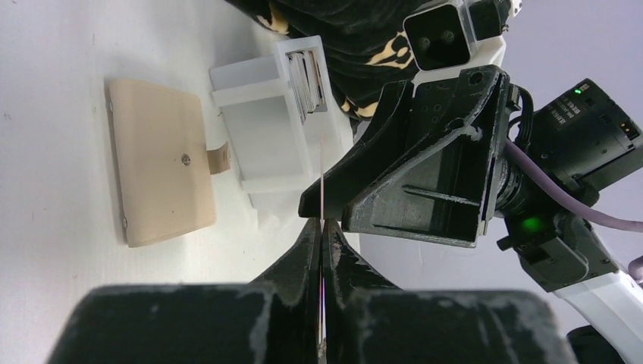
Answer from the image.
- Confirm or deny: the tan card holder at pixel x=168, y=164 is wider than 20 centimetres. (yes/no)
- no
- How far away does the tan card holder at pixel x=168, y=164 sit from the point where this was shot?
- about 0.224 metres
